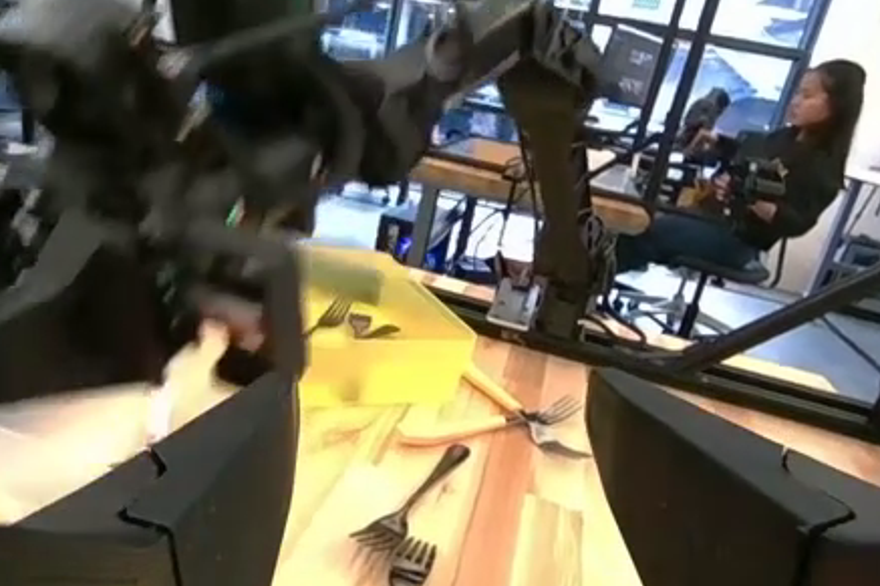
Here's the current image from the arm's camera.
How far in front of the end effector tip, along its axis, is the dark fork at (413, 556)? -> 22.7cm
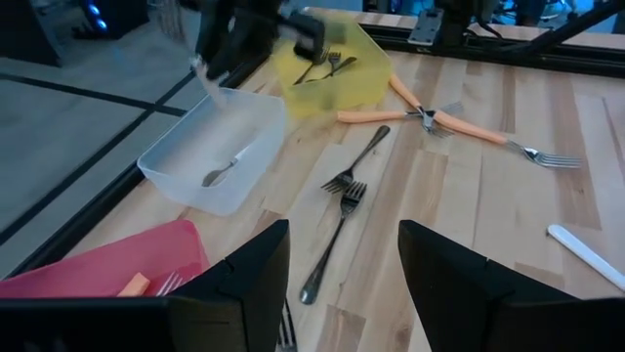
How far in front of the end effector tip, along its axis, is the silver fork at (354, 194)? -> 28.3cm
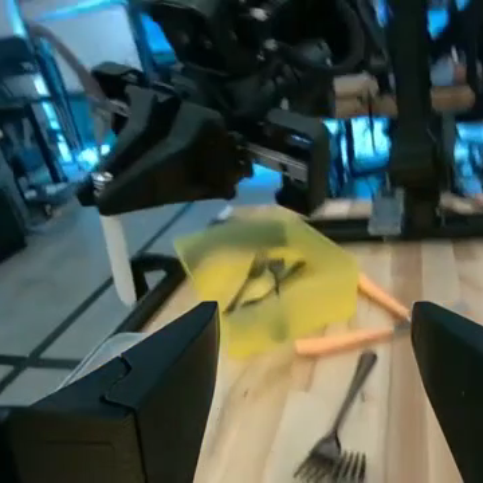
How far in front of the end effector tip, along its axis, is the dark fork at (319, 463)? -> 17.7cm
